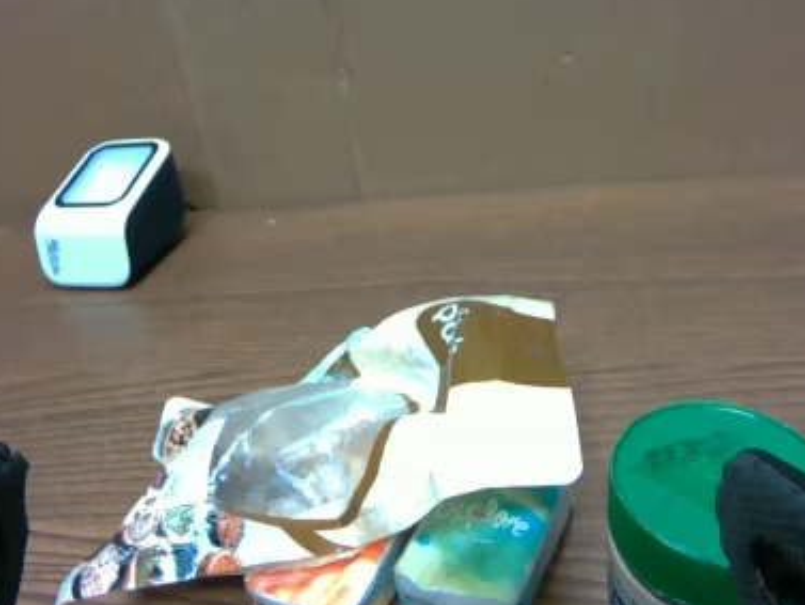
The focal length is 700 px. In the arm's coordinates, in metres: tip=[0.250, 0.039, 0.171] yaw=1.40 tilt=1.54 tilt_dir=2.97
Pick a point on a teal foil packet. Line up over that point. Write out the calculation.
Teal foil packet: at (483, 544)
Where the gripper would land: below the image
Offset right in the image ≈ 0.014 m
Offset up in the image ≈ 0.114 m
Image right, in the arm's axes = (cos(yaw), sin(yaw)) = (cos(1.40), sin(1.40)) = (0.170, 0.985)
Image up, in the arm's axes = (-sin(yaw), cos(yaw)) = (-0.985, 0.170)
Move = offset right × image right + offset up × image up = 0.014 × (0.170, 0.985) + 0.114 × (-0.985, 0.170) = (-0.110, 0.033) m
Target = tip + move = (0.250, 0.039) + (-0.110, 0.033) = (0.140, 0.072) m
Length of the move = √((-0.110)² + 0.033²) = 0.115 m
Lined up before the move (within 0.02 m)? 0.115 ≥ 0.02, so no
